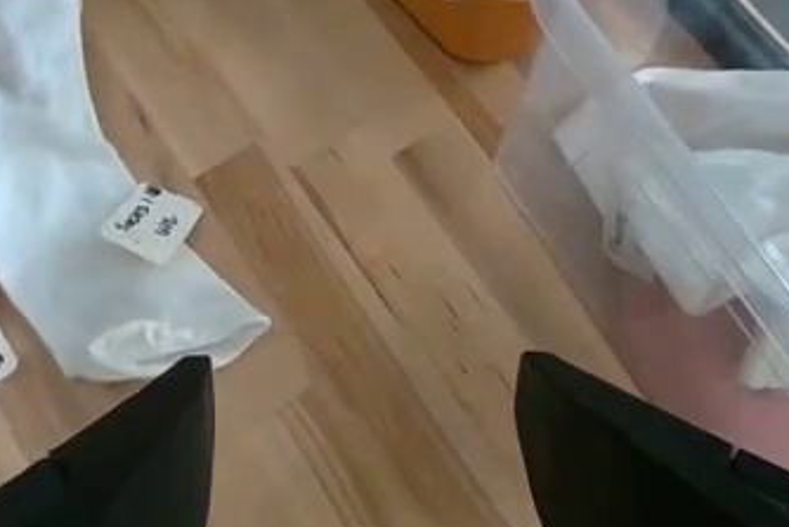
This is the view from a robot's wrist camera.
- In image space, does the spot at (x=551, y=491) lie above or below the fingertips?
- In the image, the spot at (x=551, y=491) is below the fingertips.
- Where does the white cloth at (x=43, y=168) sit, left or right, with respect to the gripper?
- Hmm, left.
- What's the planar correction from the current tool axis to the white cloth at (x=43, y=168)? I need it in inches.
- You'd move 5.4 inches to the left and 1.3 inches down.
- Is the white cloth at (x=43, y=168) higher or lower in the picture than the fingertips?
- In the picture, the white cloth at (x=43, y=168) appears higher than the fingertips.
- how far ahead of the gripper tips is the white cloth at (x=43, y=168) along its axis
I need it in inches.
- I'd say 10.2 inches.
